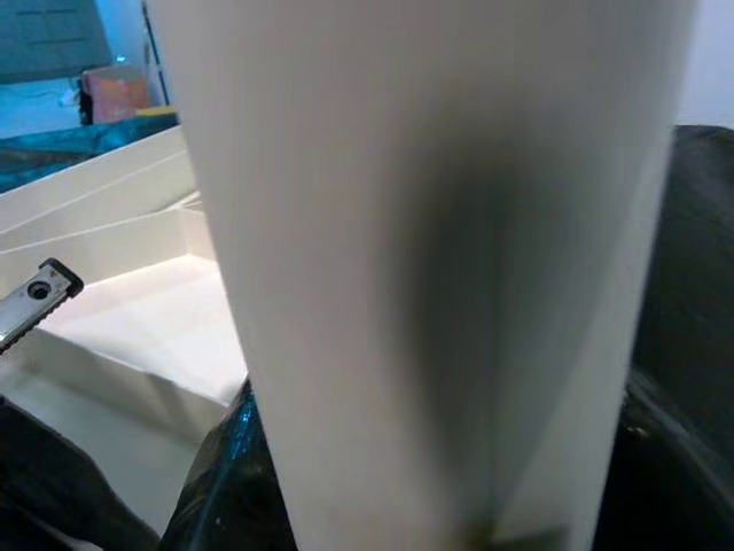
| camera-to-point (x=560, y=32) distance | 42 mm |
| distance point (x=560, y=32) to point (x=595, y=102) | 8 mm |
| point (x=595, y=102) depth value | 45 mm |
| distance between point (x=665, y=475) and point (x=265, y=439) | 52 mm |
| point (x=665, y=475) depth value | 59 mm |
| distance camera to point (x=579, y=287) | 51 mm |
